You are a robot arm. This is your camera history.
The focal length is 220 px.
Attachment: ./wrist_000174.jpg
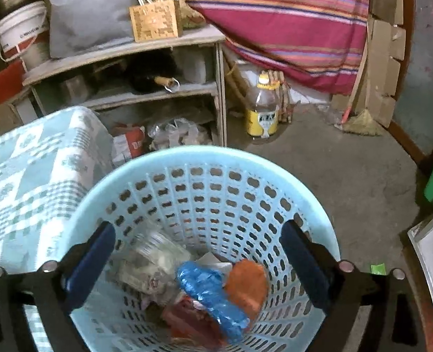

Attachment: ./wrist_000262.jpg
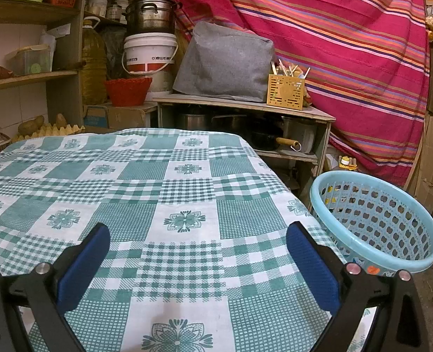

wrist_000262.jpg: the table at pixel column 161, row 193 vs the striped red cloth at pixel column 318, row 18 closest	The table
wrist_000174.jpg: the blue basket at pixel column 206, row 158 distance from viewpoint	9.7 inches
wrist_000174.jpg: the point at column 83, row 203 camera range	7.3 inches
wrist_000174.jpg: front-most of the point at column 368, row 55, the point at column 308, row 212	The point at column 308, row 212
